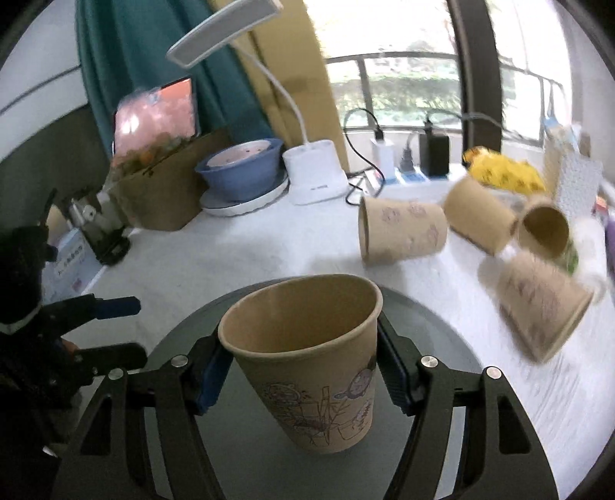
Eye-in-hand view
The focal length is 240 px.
Tell me if the round grey tray at 441,339 is nearer to the camera than 30 cm.
=> Yes.
Tell me if the paper cup at 307,357 is nearer to the camera than 4 cm.
=> No.
Tell me if the surface at 466,113 is nearer to the camera than 70 cm.
=> Yes.
Tell me if the surface at 456,286 is nearer to the camera than 38 cm.
=> Yes.
Tell me if the surface at 458,270 is nearer to the camera than 45 cm.
=> Yes.
Tell me if the surface at 279,330 is nearer to the camera than 30 cm.
=> Yes.
If I'm looking through this camera, how far away is the surface at 457,424? Roughly is fine. Reply in plain English.
=> Approximately 10 cm.
Which sits closer to the camera, the surface at 331,366 or the surface at 445,304, in this frame? Reply in plain English.
=> It looks like the surface at 331,366 is nearer.
